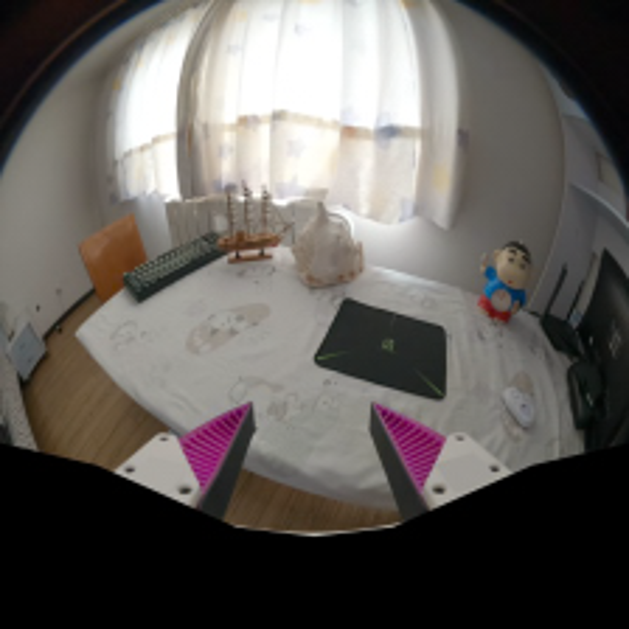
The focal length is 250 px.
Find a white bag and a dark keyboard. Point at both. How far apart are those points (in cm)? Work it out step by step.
White bag: at (327, 248), depth ≈ 56.8 cm
Dark keyboard: at (175, 268), depth ≈ 58.8 cm
Difference in the image plane ≈ 41.1 cm
Depth difference = 58.8 − 56.8 = 2.0 cm
Total distance = √(difference in the image plane² + depth difference²) = √(41.1² + 2.0²) = 41.1 cm
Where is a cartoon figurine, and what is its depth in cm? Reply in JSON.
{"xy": [506, 285], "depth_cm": 47.6}
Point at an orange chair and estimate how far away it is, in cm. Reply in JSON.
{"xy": [113, 259], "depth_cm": 78.5}
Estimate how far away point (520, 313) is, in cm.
58.2
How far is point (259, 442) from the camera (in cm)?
31.2
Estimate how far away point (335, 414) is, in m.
0.356
